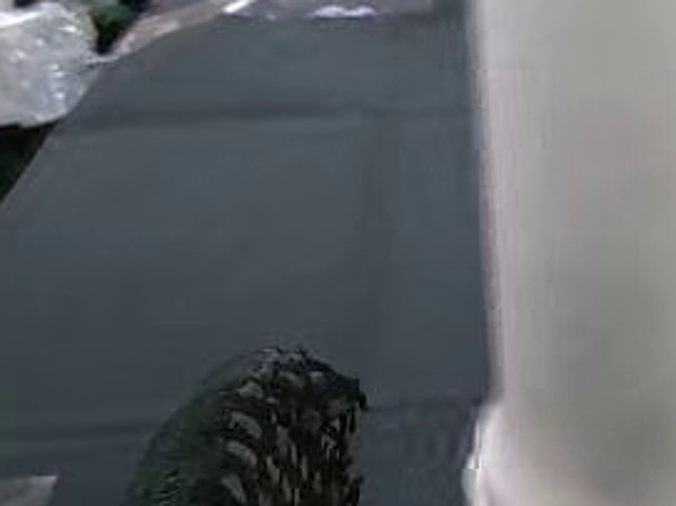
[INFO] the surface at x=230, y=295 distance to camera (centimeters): 30.1
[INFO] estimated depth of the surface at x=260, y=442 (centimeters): 8.3
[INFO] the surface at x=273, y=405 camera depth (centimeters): 8.9
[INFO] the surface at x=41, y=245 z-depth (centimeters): 34.4
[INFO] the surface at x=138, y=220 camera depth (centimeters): 34.7
